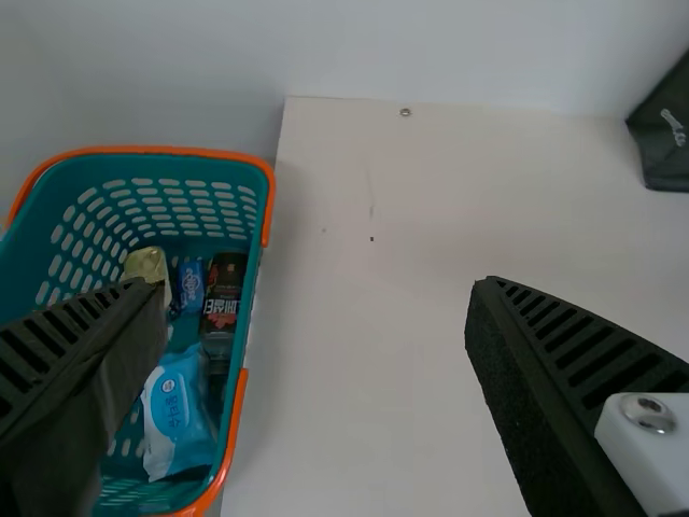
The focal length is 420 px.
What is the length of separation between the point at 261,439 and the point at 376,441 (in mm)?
111

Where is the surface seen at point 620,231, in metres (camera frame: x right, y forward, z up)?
(0.341, 0.514, 0.026)

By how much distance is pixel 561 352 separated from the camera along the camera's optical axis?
0.082 meters

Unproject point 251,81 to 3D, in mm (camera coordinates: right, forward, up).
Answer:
(-129, 577, 235)

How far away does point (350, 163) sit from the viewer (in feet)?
1.807

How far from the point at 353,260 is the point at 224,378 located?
0.225m

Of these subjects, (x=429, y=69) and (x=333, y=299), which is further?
(x=429, y=69)

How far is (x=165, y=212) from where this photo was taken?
58.3cm

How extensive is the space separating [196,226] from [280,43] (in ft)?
0.904

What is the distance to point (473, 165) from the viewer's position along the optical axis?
554mm

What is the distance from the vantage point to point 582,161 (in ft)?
1.843

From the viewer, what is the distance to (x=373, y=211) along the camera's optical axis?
51.9cm

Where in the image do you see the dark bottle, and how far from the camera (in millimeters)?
(222, 296), 538 millimeters

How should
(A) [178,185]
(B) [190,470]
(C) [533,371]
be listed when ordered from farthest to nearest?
(A) [178,185]
(B) [190,470]
(C) [533,371]

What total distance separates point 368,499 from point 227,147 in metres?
0.552

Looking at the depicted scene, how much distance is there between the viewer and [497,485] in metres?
0.388

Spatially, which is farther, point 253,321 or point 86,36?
point 86,36

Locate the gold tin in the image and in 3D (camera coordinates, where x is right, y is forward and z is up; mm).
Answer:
[149, 266], at (-270, 578, -20)

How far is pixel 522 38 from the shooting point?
50.3cm
